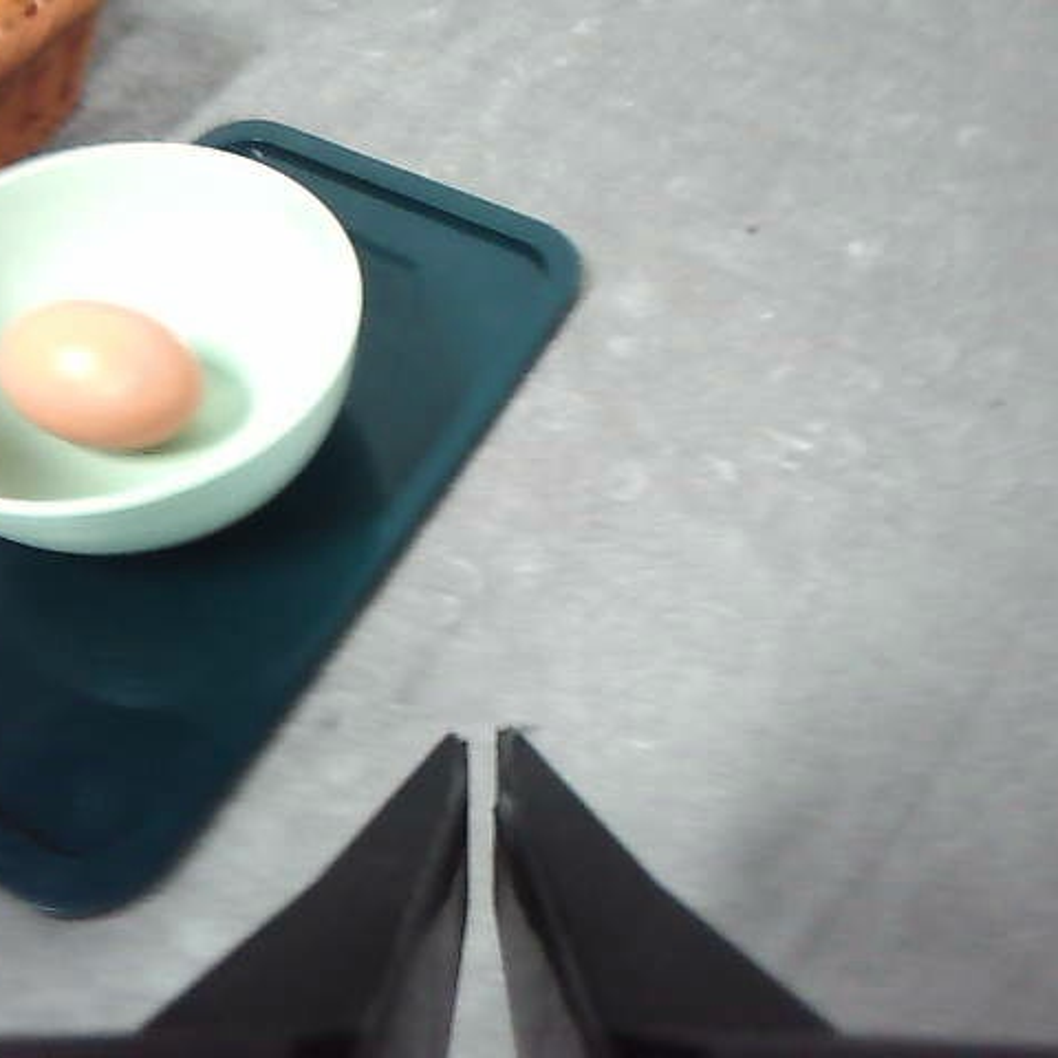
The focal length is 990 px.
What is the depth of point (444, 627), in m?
0.283
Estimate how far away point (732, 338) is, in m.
0.344
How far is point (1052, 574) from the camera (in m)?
0.296
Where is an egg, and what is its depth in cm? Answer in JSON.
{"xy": [98, 373], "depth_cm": 27.2}
